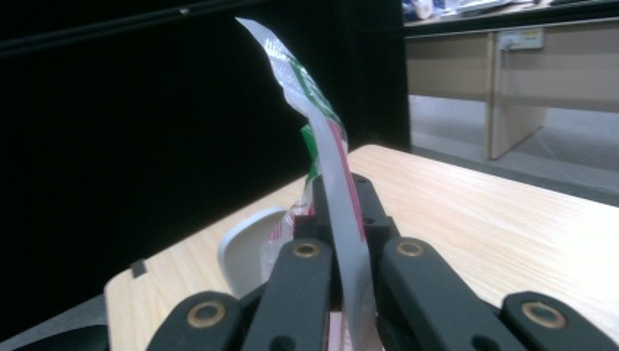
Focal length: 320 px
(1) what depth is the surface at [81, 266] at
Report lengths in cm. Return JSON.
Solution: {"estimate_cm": 107.3}
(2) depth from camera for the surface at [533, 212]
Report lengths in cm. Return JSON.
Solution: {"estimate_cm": 44.0}
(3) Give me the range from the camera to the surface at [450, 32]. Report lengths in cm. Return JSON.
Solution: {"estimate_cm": 155.7}
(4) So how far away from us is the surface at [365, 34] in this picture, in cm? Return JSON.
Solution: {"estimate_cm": 135.9}
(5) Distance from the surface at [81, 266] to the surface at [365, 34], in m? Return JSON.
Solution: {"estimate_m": 1.401}
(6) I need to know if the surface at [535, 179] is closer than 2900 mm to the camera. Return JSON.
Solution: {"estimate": true}
